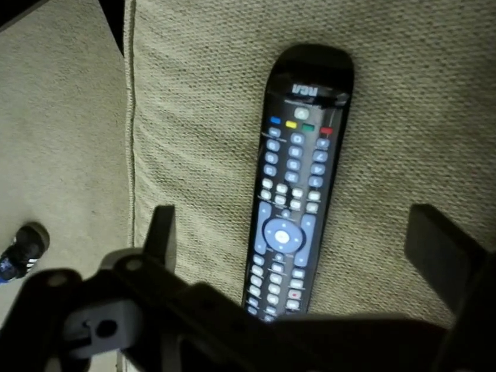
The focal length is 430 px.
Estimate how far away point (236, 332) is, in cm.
8.3
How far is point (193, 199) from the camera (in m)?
0.324
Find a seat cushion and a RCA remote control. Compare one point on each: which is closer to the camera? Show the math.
Seat cushion: pixel (458, 23), depth ~ 19.1 cm
RCA remote control: pixel (308, 86), depth ~ 21.6 cm
Depths: 19.1 < 21.6
Closer: seat cushion
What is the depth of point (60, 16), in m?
0.781
